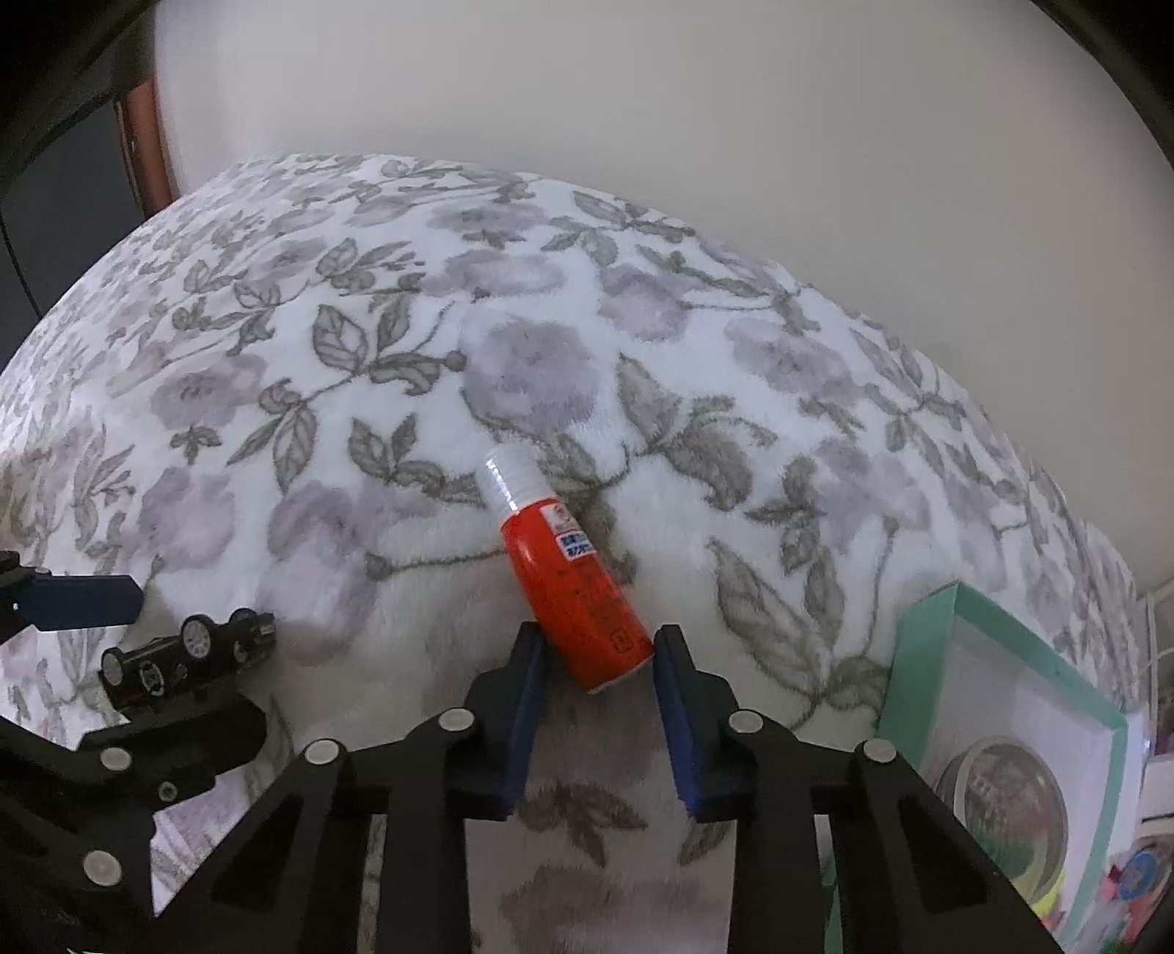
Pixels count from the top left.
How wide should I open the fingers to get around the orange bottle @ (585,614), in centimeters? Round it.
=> A gripper closing on the orange bottle @ (585,614) needs an opening of about 2 centimeters.
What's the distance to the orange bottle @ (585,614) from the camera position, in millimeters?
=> In camera coordinates, the orange bottle @ (585,614) has a depth of 114 millimeters.
